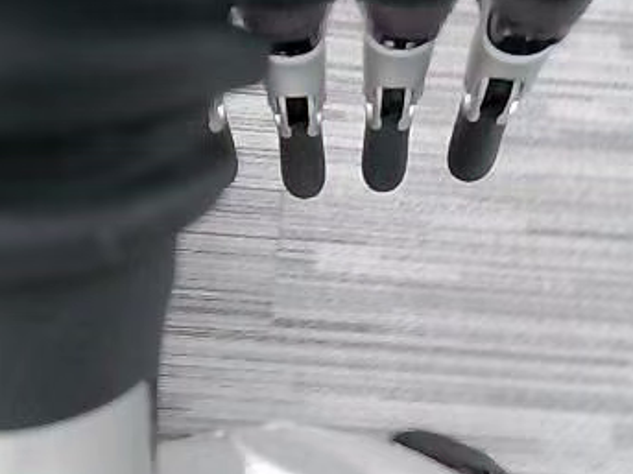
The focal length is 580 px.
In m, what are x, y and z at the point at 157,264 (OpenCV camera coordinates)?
(-0.018, 0.003, 0.067)

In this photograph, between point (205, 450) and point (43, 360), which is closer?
point (43, 360)

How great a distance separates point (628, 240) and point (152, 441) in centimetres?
65.1

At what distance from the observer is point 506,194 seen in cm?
65.2

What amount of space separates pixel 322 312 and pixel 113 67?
0.529 m

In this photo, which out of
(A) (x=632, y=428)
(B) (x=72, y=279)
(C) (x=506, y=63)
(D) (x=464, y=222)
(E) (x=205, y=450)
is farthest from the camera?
(D) (x=464, y=222)

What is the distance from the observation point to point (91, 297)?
0.203 ft

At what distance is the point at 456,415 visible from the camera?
1.759ft

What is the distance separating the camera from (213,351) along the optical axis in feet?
1.801

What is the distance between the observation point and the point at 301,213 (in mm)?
627

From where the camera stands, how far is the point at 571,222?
2.099 feet

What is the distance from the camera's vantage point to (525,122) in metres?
0.695

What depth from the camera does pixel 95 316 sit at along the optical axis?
63 mm

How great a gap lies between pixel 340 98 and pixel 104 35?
25.96 inches

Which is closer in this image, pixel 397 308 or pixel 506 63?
pixel 506 63

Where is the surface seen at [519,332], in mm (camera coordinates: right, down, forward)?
(199, 95, 578)

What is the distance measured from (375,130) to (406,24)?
47 mm

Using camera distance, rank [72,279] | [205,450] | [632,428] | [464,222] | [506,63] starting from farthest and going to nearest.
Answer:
[464,222], [632,428], [205,450], [506,63], [72,279]

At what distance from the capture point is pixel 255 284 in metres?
0.585

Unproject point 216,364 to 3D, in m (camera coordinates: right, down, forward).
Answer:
(-0.095, 0.122, 0.543)

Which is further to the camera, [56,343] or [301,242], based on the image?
[301,242]

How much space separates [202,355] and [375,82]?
1.379 feet

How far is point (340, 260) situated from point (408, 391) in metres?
0.150
